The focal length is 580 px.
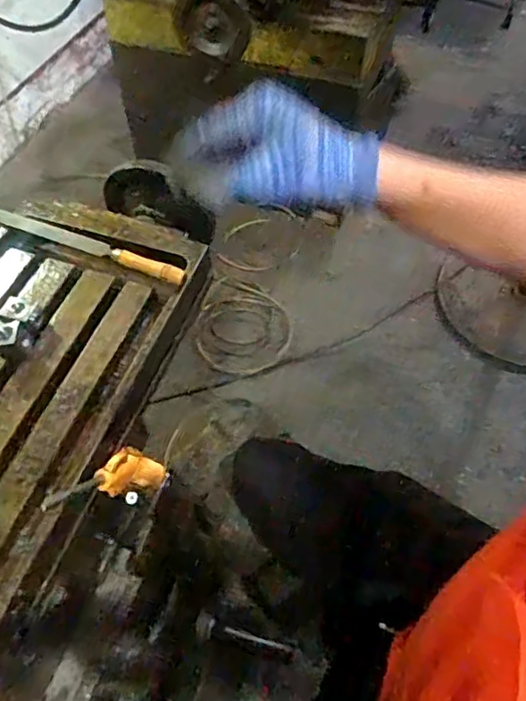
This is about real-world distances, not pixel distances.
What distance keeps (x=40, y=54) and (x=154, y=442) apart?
1554 millimetres

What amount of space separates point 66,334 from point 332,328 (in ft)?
3.70

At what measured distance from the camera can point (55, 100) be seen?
217.8cm

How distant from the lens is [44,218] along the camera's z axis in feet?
2.15

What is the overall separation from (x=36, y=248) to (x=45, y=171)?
69.32 inches

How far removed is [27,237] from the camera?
0.65m

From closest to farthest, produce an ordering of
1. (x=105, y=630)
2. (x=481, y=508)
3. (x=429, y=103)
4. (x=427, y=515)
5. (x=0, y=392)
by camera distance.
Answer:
1. (x=0, y=392)
2. (x=105, y=630)
3. (x=427, y=515)
4. (x=481, y=508)
5. (x=429, y=103)

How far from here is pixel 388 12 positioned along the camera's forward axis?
145.0cm

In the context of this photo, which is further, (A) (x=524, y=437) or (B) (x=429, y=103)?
(B) (x=429, y=103)

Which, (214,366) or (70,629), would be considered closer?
(70,629)

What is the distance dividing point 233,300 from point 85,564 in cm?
107.8

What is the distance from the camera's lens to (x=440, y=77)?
184.9cm

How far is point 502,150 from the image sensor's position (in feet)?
7.37

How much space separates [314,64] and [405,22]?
28.1 centimetres

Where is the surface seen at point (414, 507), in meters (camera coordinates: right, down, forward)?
(0.180, 0.186, 0.699)

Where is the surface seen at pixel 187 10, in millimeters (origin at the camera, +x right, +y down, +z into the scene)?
(-150, -682, 1121)

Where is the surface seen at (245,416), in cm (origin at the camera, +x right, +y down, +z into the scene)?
(-4.6, 16.9, 147.8)

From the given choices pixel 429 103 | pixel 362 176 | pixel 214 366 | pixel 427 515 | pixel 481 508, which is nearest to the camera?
pixel 362 176

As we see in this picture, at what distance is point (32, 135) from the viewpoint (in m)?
2.12

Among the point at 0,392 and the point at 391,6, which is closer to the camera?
the point at 0,392

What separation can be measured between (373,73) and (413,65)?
25.1 centimetres

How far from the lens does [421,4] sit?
1482 millimetres

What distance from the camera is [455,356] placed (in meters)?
1.57
